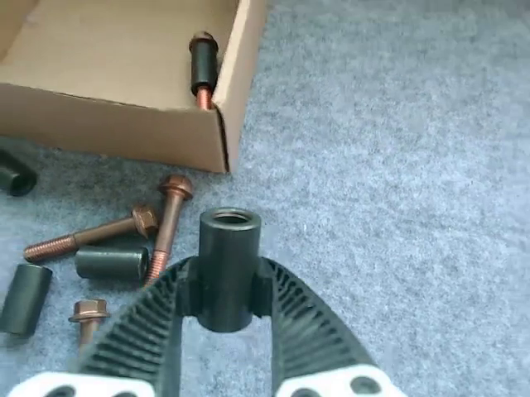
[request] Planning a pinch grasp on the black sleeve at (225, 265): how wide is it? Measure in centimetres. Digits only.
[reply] 1.8
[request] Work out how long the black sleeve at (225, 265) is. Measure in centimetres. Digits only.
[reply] 4.0
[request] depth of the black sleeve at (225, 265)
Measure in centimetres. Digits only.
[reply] 11.2
